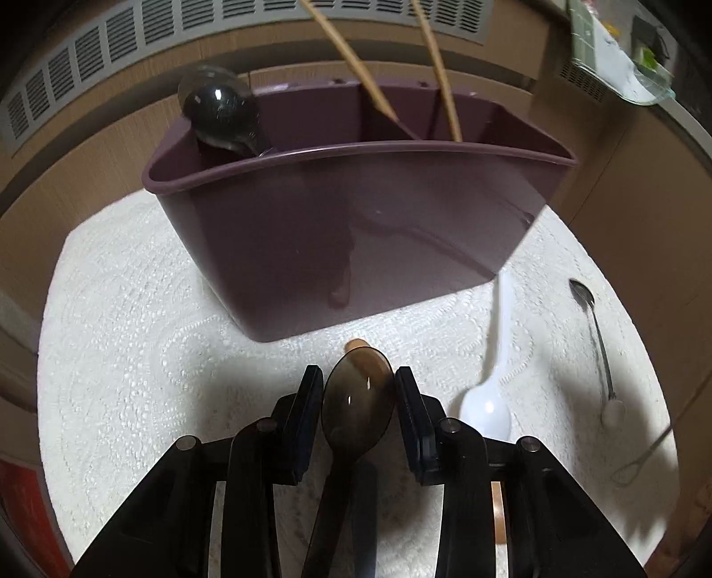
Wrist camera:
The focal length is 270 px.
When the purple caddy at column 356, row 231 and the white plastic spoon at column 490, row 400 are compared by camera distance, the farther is the white plastic spoon.
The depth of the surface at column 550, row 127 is 37 cm.
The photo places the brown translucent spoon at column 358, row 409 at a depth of 12 cm.
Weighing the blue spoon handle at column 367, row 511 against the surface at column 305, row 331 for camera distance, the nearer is the blue spoon handle at column 367, row 511.
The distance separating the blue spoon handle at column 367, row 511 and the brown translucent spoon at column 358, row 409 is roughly 5 cm.
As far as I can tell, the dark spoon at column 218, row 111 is 9 cm from the camera.
